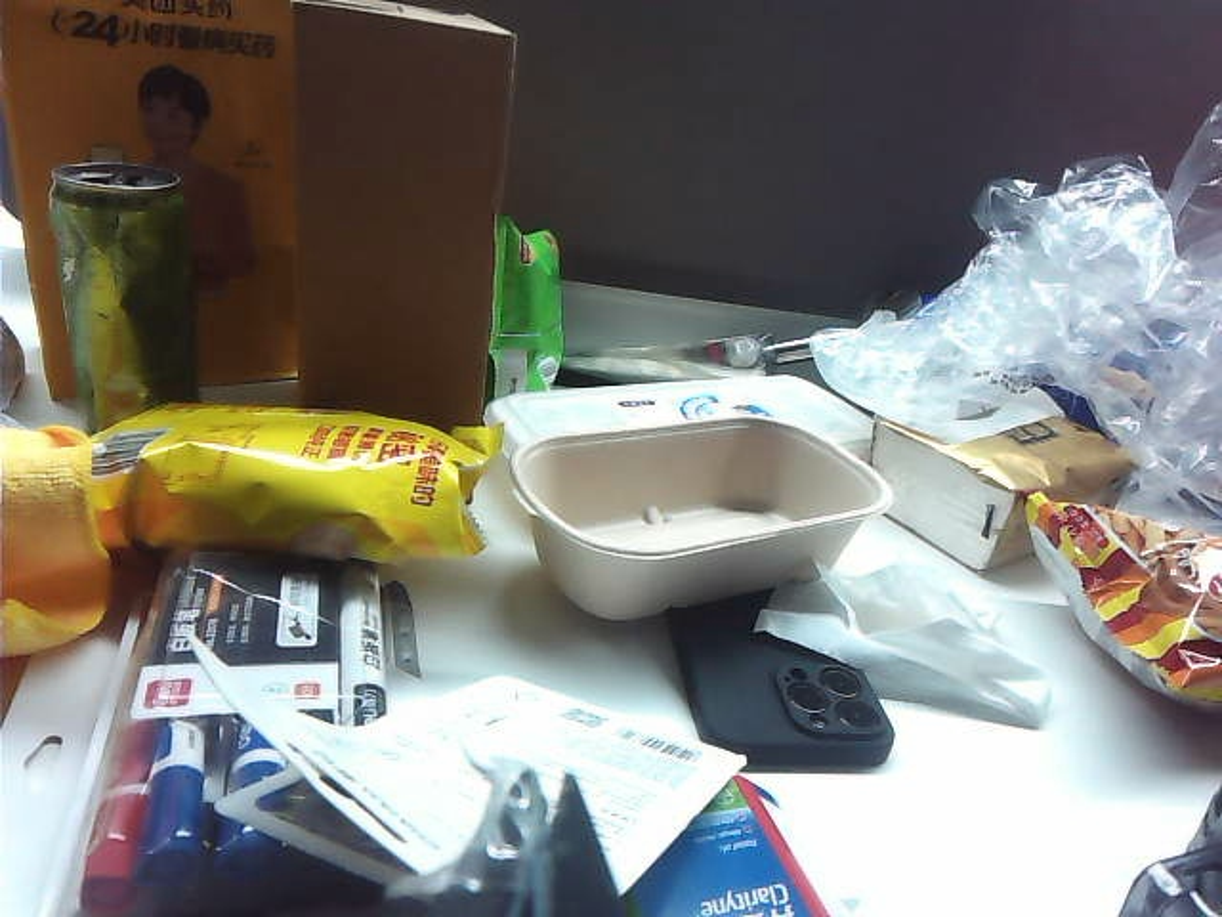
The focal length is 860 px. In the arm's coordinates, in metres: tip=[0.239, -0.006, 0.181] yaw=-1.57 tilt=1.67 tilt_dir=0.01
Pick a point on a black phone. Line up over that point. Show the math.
Black phone: at (787, 692)
Going straight down, the gripper lands: below the picture
Offset right in the picture ≈ 0.091 m
Offset up in the picture ≈ 0.220 m
Picture right, in the arm's axes = (cos(yaw), sin(yaw)) = (cos(-1.57), sin(-1.57)) = (0.001, -1.000)
Picture up, in the arm's axes = (-sin(yaw), cos(yaw)) = (1.000, 0.001)
Move = offset right × picture right + offset up × picture up = 0.091 × (0.001, -1.000) + 0.220 × (1.000, 0.001) = (0.220, -0.091) m
New position = tip + move = (0.239, -0.006) + (0.220, -0.091) = (0.459, -0.097) m
Distance to move = √(0.220² + (-0.091)²) = 0.238 m
Lined up already (within 0.02 m)? 0.238 ≥ 0.02, so no
